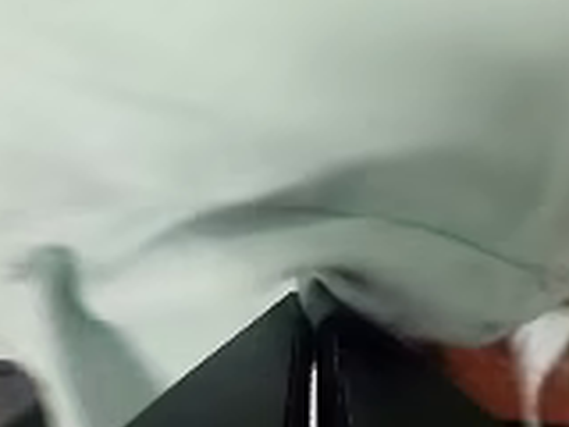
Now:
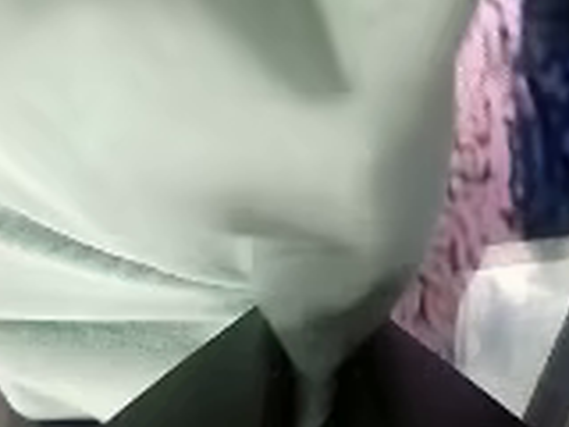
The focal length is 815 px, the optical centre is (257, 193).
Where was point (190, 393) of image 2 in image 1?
on the gripper
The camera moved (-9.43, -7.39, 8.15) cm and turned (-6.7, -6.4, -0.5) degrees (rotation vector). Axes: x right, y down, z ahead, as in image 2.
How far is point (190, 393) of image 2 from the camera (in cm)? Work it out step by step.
In image 1: it moves with the camera, so can't triangulate
Depth ~ 11.6 cm
